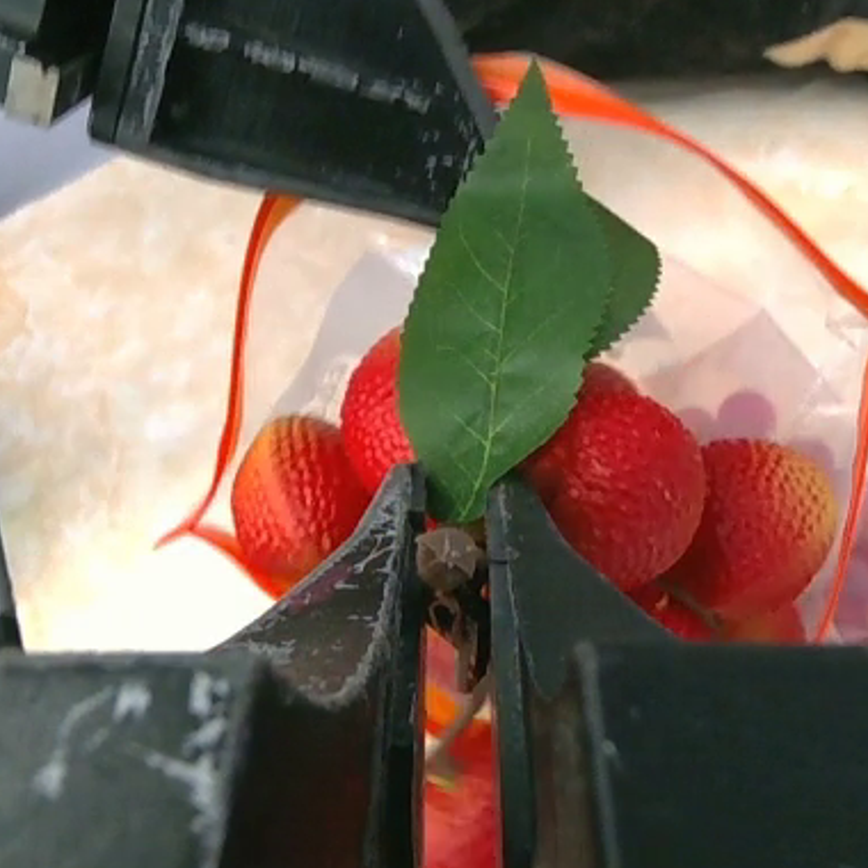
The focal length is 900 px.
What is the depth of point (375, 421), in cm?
16.1
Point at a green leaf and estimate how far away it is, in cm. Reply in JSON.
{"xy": [508, 302], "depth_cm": 15.1}
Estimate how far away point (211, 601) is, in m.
0.393
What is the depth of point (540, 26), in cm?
47.0
